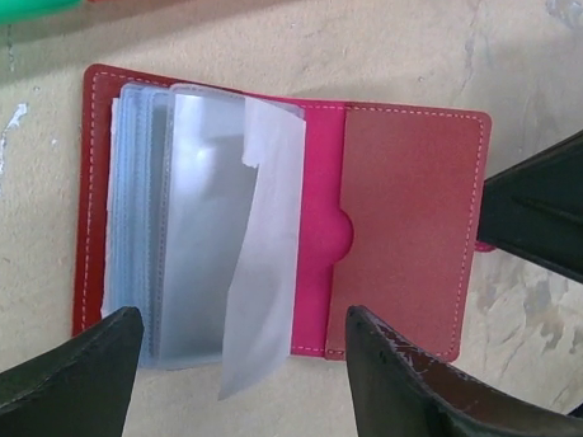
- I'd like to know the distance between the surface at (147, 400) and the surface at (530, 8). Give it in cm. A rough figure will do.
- That's roughly 27 centimeters.
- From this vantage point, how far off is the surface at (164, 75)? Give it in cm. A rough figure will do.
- 18 centimeters, roughly.
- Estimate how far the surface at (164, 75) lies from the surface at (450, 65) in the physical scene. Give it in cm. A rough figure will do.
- The distance is about 14 centimeters.
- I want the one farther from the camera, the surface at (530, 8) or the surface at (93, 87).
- the surface at (530, 8)
